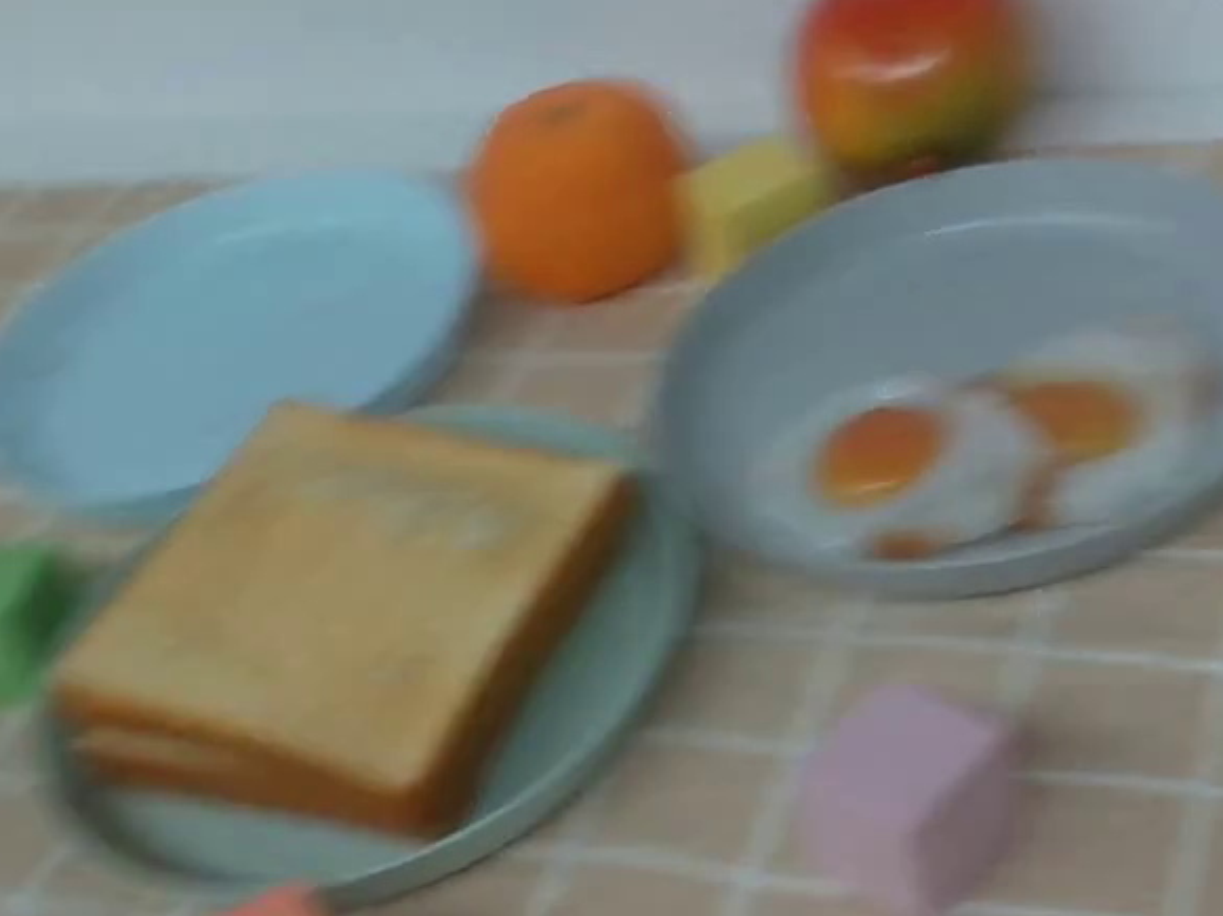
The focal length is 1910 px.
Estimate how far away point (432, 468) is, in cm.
52.6
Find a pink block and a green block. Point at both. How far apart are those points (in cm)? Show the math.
Pink block: at (910, 771), depth: about 41.3 cm
Green block: at (3, 592), depth: about 55.8 cm
Offset in the image plane: about 24.1 cm
Depth offset = 55.8 - 41.3 = 14.5 cm
Straight-line distance = sqrt(offset in the image plane^2 + depth offset^2) = sqrt(24.1^2 + 14.5^2) = 28.1 cm
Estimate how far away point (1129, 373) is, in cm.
52.8
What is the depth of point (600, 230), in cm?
62.3
